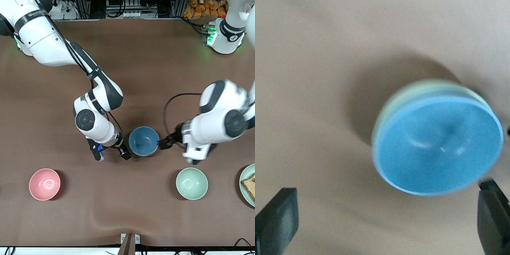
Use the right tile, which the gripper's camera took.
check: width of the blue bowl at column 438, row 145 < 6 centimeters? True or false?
False
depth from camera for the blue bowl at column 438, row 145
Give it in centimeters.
36.8 centimeters from the camera.
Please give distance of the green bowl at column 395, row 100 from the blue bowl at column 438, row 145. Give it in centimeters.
Somewhere around 8.5 centimeters.
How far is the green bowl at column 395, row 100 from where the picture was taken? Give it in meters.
Its depth is about 0.329 meters.
